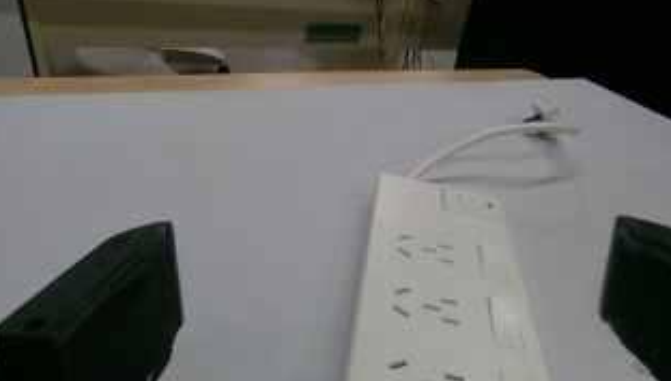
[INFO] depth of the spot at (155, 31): 1.38 m.
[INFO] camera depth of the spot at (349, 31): 1.61 m.
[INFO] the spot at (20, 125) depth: 0.35 m.
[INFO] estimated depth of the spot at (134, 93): 0.43 m.
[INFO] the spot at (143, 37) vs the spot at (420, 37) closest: The spot at (143, 37).
